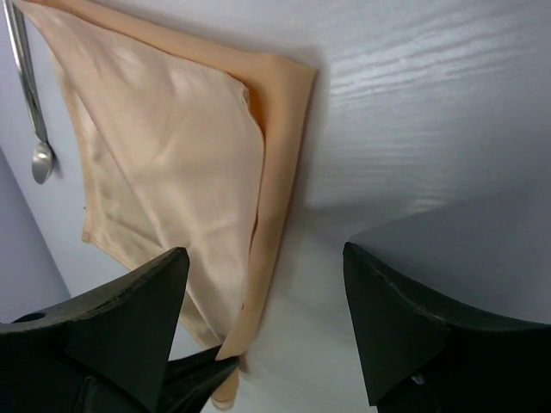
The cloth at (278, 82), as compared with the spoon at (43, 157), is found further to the right in the image.
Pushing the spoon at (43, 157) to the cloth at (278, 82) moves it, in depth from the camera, closer
